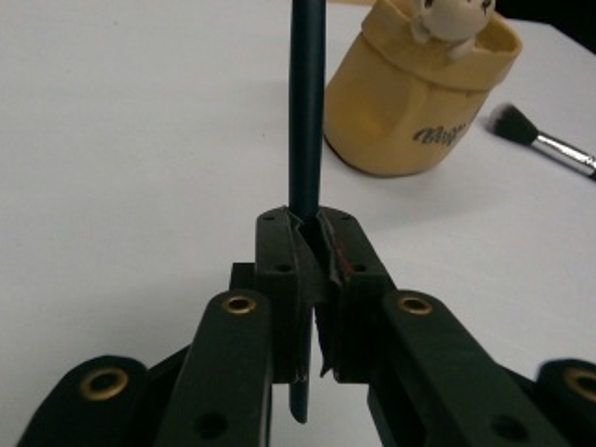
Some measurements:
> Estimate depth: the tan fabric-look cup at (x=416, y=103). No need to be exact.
It's 20 cm away.
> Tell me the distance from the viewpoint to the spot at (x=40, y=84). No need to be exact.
Close to 20 cm.
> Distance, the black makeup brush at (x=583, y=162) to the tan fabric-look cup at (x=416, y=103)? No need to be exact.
Just about 18 cm.
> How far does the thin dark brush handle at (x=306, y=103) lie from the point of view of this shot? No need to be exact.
It's 8 cm away.
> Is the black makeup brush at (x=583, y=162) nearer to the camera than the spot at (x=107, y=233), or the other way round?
Going with the spot at (x=107, y=233).
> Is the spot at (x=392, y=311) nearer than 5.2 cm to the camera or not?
no
